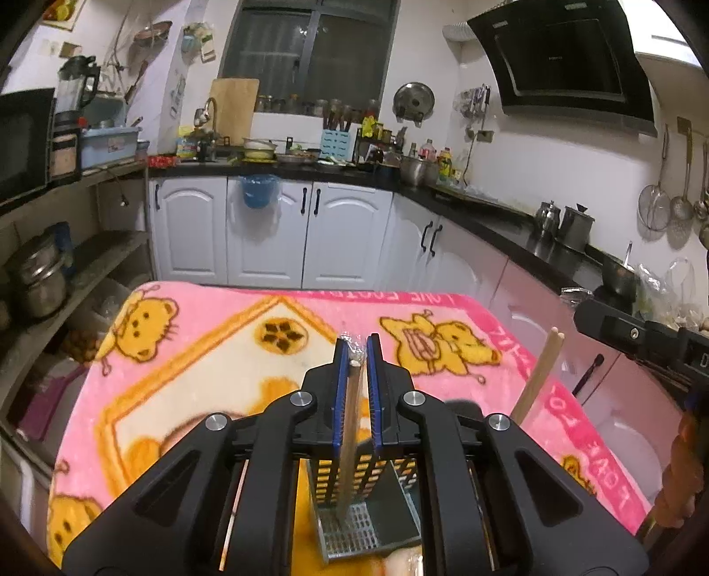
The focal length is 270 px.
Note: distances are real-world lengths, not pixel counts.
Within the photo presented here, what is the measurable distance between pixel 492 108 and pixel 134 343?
1.923m

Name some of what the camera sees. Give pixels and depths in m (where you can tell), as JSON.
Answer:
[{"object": "pink bear-print blanket", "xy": [222, 355], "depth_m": 0.362}, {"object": "black counter", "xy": [510, 226]}]

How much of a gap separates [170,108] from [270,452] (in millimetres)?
1879

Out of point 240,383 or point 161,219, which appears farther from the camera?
point 161,219

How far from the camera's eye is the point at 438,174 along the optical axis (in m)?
1.342

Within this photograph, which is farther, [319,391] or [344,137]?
[344,137]

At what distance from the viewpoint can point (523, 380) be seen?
0.408 metres

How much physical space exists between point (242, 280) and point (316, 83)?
1.397 metres

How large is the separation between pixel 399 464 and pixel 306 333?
29.6 centimetres

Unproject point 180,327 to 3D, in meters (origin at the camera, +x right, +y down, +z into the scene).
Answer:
(-0.292, 0.076, 0.388)

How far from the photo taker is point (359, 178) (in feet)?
4.151

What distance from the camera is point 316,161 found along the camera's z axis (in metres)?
1.458

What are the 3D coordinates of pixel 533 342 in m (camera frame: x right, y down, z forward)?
(0.424, 0.142, 0.536)

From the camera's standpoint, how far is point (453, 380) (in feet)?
1.294

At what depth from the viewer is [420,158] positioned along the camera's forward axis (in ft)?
4.261

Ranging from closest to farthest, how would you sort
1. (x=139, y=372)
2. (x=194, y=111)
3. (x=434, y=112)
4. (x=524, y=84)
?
1. (x=139, y=372)
2. (x=524, y=84)
3. (x=194, y=111)
4. (x=434, y=112)

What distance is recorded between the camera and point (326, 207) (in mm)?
1292

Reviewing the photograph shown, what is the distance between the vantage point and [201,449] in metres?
0.054
